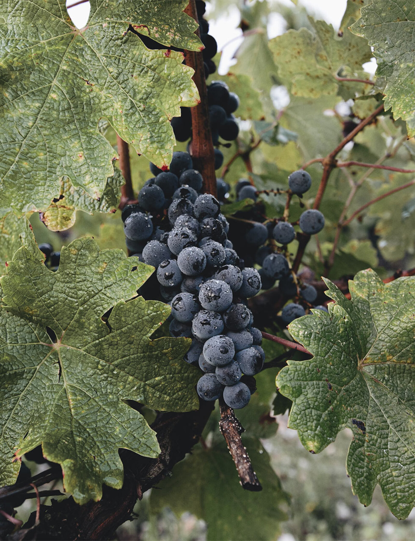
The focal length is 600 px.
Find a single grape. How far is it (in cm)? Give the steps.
Location: (215, 295)
Edge pixels: (200, 288), (231, 303)
Span in the image = √((231 - 200)² + (303 - 288)²) = 34 px
True span ≈ 1.4 cm
Depth = focal length × true span / span in the image = 600 × 1.4 / 34 = 24.7 cm
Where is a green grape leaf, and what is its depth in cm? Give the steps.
Location: (317, 58)
Edge pixels: (276, 63), (371, 52)
Span in the image = √((371 - 276)² + (63 - 52)²) = 96 px
True span ≈ 5.9 cm
Depth = focal length × true span / span in the image = 600 × 5.9 / 96 = 36.9 cm
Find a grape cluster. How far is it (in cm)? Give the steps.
Location: (198, 277)
Edge pixels: (152, 165), (243, 405)
Span in the image = √((243 - 152)² + (405 - 165)²) = 257 px
True span ≈ 11.0 cm
Depth = focal length × true span / span in the image = 600 × 11.0 / 257 = 25.7 cm
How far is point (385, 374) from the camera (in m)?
0.26
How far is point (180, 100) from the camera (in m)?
0.26
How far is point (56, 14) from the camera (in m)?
0.27
